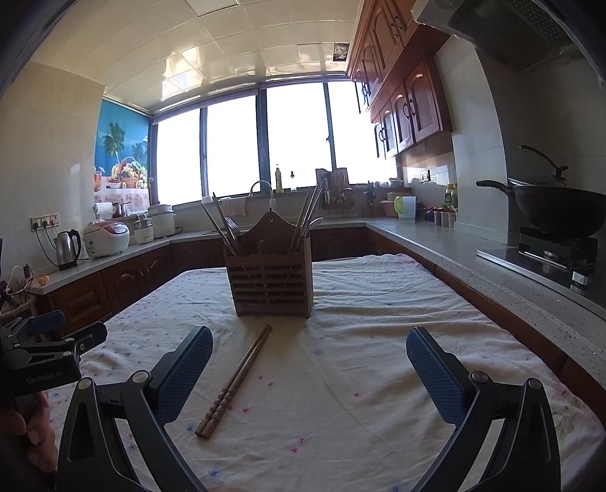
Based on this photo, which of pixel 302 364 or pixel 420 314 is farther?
pixel 420 314

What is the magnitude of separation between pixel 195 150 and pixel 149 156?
0.616 meters

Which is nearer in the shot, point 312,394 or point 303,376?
point 312,394

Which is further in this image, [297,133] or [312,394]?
[297,133]

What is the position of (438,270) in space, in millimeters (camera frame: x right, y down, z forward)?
(342, 27, 545)

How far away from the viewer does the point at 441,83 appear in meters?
0.714

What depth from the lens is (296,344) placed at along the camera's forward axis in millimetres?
320

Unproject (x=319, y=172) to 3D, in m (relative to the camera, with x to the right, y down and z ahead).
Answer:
(0.093, -0.730, 1.862)

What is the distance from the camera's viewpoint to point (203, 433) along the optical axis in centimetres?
15.7

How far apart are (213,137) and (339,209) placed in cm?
154.7

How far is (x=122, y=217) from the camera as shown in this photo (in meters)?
1.529

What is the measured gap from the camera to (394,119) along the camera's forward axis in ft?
4.310

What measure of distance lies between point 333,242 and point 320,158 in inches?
40.52

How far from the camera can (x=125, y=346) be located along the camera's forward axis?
11.54 inches

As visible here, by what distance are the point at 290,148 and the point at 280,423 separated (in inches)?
89.02

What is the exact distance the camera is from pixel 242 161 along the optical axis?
212.4 centimetres

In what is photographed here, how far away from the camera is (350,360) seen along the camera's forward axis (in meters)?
0.273
